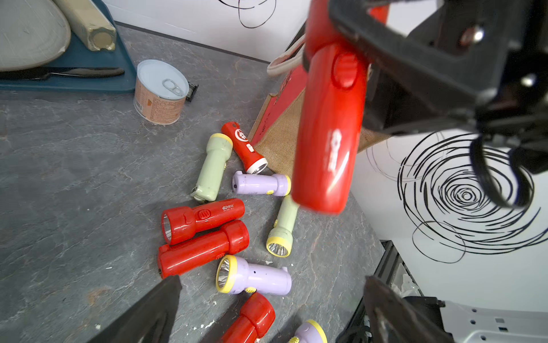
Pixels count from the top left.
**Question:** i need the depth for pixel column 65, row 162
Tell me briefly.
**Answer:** 24.1 cm.

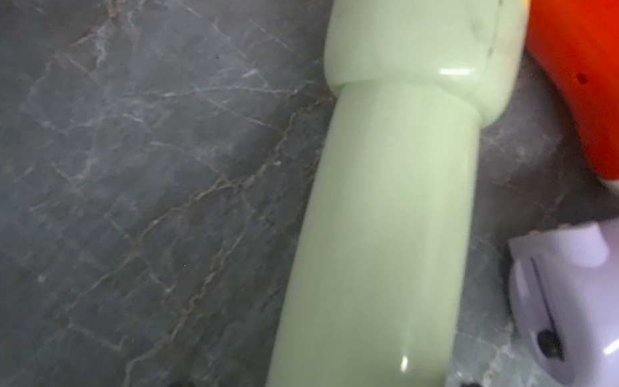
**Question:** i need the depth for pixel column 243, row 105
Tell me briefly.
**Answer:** 11.9 cm.

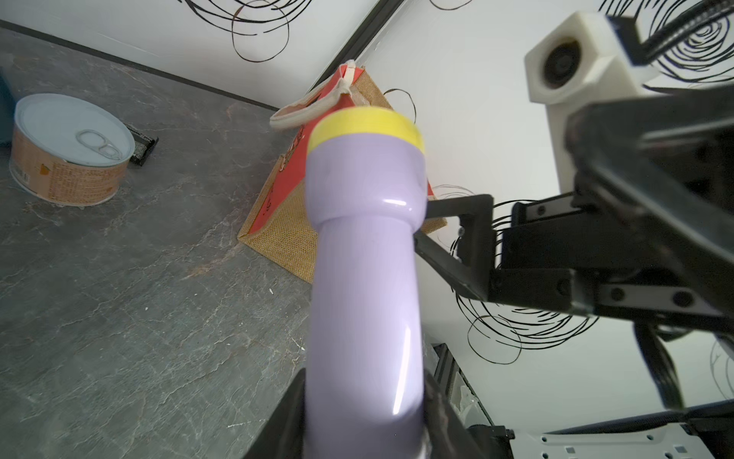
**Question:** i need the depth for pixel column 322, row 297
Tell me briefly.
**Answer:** 7.4 cm.

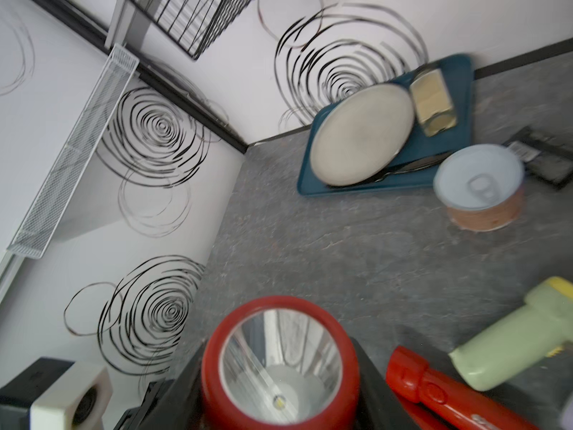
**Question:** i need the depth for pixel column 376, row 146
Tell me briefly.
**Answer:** 43.1 cm.

